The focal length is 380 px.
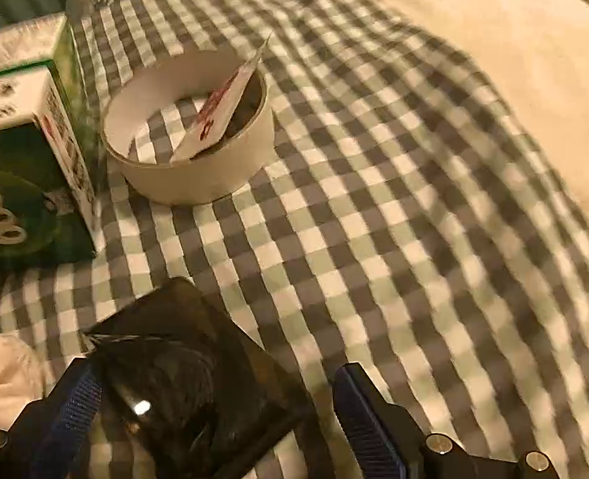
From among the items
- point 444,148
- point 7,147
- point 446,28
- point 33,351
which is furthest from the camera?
point 446,28

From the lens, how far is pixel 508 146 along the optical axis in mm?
145

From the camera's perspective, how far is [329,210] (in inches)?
6.22

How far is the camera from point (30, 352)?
11.9 centimetres

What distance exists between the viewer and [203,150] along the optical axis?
0.142 metres

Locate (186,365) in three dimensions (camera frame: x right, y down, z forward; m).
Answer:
(-0.034, 0.040, 0.112)

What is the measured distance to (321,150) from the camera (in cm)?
17.4

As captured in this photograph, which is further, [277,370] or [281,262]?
[281,262]

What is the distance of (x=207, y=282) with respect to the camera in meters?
0.148

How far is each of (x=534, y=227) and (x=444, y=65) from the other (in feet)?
0.321

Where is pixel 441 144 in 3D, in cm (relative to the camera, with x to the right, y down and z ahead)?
(7.0, -4.4, 16.4)

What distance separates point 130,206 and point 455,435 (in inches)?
6.67

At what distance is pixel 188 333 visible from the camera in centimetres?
11.9

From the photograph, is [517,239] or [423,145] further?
[423,145]

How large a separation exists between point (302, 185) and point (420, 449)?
4.63 inches

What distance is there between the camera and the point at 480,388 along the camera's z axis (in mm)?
118

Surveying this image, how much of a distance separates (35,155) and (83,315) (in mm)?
75

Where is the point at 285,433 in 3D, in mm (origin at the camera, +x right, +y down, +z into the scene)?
(-1, 65, 116)

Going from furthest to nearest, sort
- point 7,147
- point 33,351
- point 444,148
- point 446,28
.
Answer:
point 446,28 → point 444,148 → point 33,351 → point 7,147

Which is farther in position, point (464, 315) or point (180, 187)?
point (180, 187)

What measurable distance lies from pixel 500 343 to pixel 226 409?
0.101 meters

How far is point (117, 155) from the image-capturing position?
145 mm

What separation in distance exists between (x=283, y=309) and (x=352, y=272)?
0.030 m
